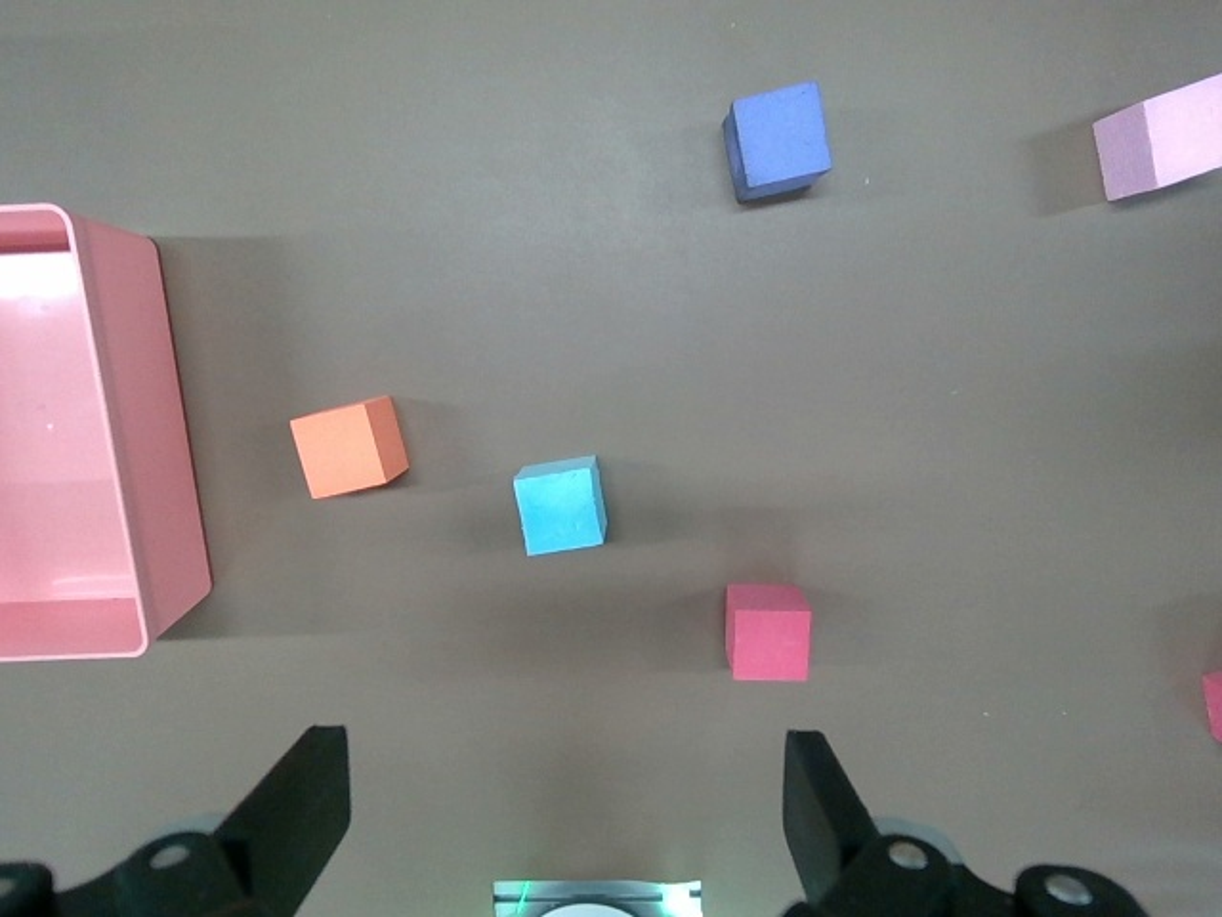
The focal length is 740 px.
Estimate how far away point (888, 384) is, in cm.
59.0
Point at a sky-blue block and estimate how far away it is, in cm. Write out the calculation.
Location: (562, 511)
Edge pixels: (520, 512), (603, 499)
Span in pixels = √((603 - 520)² + (512 - 499)²) = 84 px
Real span ≈ 6.2 cm
Distance from the camera = focal length · real span / span in pixels = 740 · 6.2 / 84 = 54.6 cm
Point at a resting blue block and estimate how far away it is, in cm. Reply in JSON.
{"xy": [774, 128], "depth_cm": 50.0}
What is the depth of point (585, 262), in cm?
57.8
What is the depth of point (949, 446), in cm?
59.8
